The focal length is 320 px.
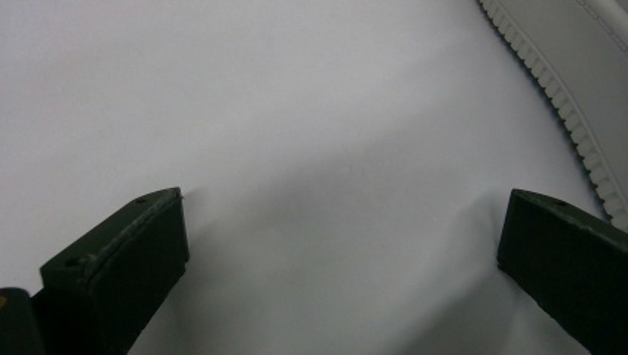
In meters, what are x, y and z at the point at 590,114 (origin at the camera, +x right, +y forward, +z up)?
(0.087, 0.100, 0.020)

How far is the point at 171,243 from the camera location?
0.080m

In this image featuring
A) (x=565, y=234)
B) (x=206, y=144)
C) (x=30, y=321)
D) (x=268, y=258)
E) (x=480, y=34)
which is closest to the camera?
(x=30, y=321)

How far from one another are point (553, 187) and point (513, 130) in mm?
22

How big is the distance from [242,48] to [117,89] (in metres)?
0.056

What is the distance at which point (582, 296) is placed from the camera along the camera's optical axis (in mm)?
67

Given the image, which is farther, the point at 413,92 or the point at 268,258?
the point at 413,92

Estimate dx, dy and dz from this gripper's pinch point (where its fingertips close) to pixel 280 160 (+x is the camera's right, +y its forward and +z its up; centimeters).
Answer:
(-2.2, 0.7, 1.4)

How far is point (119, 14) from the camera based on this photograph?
0.153 metres

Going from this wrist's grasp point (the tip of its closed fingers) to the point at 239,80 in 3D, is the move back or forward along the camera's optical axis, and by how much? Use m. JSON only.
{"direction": "forward", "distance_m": 0.022}

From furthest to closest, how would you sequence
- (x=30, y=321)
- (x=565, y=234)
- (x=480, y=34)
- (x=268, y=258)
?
(x=480, y=34)
(x=268, y=258)
(x=565, y=234)
(x=30, y=321)

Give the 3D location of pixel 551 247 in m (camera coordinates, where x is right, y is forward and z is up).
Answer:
(0.055, 0.074, -0.016)

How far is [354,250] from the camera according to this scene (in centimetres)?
10.7

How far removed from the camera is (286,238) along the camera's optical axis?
0.103 m

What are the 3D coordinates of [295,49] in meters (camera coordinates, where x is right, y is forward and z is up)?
(-0.008, 0.143, 0.057)

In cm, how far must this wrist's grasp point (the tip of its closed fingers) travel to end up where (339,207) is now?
0.3

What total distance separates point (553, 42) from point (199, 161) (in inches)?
5.69

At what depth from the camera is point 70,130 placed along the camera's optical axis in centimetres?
12.6

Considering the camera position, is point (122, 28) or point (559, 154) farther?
point (122, 28)

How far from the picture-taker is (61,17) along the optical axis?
15.3 centimetres

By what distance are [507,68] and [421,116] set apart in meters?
0.046

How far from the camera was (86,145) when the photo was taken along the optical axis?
12.0 centimetres

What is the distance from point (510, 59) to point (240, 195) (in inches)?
5.05

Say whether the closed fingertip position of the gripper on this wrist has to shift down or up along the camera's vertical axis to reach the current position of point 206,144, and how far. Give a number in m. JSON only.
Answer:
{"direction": "up", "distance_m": 0.020}

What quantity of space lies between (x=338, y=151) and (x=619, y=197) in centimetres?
8.6

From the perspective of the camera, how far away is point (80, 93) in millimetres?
134

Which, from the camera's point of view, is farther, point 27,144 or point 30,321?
point 27,144
